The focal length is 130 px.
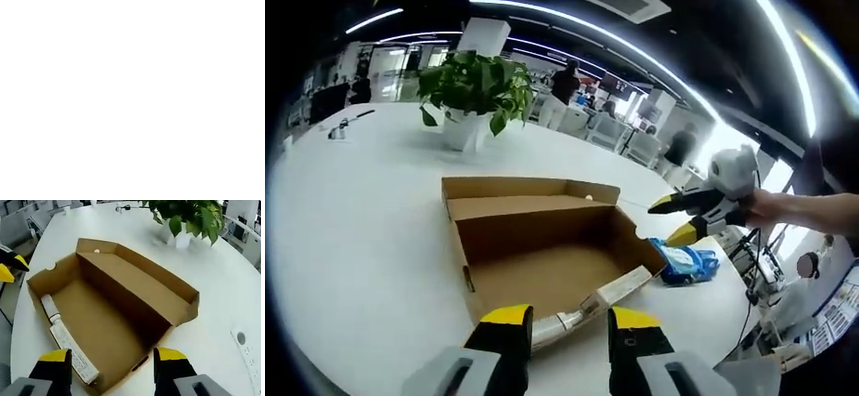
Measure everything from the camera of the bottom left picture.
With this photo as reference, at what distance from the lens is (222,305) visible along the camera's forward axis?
32.3 centimetres

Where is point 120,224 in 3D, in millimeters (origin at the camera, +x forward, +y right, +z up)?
(656, -47, 419)

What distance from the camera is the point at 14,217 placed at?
36.12 inches

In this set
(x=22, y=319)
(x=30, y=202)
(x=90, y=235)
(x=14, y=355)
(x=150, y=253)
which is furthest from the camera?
(x=30, y=202)

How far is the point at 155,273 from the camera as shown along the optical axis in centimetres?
34.4

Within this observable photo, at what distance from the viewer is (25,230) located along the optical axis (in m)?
1.11

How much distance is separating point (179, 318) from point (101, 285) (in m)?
0.18

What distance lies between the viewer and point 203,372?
21.1 cm

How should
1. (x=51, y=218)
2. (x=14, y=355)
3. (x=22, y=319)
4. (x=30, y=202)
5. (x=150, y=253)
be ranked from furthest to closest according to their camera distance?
(x=30, y=202), (x=51, y=218), (x=150, y=253), (x=22, y=319), (x=14, y=355)

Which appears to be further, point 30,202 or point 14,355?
point 30,202

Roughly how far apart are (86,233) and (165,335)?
616 mm

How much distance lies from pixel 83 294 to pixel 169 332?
0.776 ft

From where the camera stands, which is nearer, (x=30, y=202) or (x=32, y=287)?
(x=32, y=287)

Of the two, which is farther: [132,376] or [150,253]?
[150,253]

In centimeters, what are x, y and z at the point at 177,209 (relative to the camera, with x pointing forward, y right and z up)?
(34.8, 17.4, 29.7)

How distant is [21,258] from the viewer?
0.19 metres

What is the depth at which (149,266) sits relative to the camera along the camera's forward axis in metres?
0.35

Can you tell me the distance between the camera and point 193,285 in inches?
14.45

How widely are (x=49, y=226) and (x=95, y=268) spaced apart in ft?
2.83

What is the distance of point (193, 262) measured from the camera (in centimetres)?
44.5

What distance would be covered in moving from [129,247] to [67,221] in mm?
643

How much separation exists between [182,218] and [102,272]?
346 mm

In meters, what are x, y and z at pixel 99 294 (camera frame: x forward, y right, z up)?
(0.324, -0.079, 0.009)
